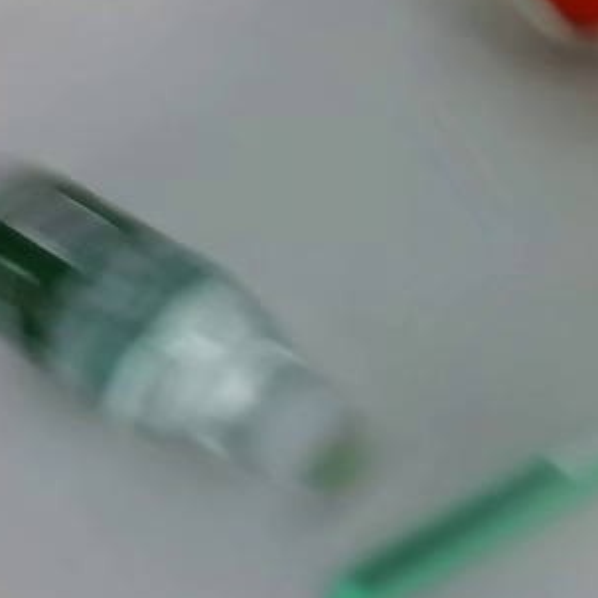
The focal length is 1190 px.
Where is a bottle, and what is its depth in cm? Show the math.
Position in the image: (113, 306)
Edge pixels: (110, 416), (212, 263)
Span in the image = √((212 − 110)² + (416 − 263)²) = 184 px
Actual span ≈ 5.5 cm
Distance from the camera = focal length × actual span ÷ span in the image = 1190 × 5.5 ÷ 184 = 35.6 cm
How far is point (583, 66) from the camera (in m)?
0.45
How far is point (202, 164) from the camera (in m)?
0.47
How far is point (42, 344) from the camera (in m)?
0.36
